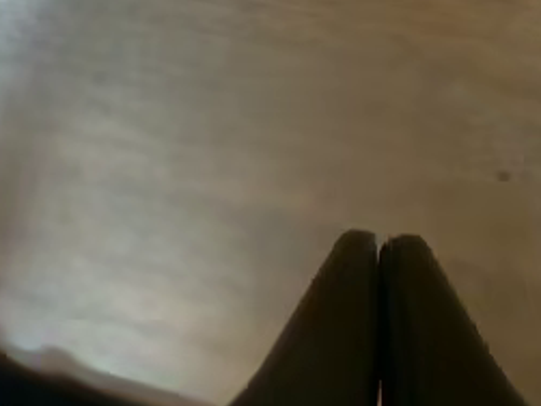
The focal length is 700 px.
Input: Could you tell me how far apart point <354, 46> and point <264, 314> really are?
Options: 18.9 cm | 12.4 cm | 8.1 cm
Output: 12.4 cm
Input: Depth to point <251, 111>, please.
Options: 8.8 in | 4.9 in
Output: 8.8 in
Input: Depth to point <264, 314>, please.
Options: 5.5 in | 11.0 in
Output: 11.0 in
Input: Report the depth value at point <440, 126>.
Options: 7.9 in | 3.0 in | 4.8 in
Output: 7.9 in
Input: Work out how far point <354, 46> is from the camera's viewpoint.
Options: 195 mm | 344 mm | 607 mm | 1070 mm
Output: 195 mm
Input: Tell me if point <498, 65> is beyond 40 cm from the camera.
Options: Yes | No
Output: No
